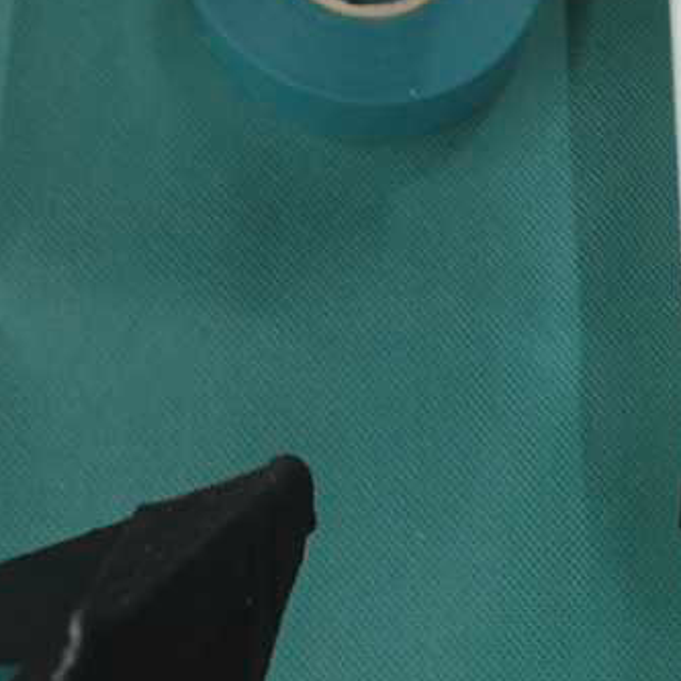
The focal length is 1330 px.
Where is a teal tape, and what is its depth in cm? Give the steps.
Location: (407, 72)
Opposite edges: (211, 37), (522, 37)
Size in the image = 522 - 211 = 311 px
True size ~ 6.0 cm
Distance from the camera = focal length * true size / size in the image = 1330 * 6.0 / 311 = 25.7 cm
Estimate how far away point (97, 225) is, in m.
0.262
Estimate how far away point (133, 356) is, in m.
0.258
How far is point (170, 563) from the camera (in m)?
0.110
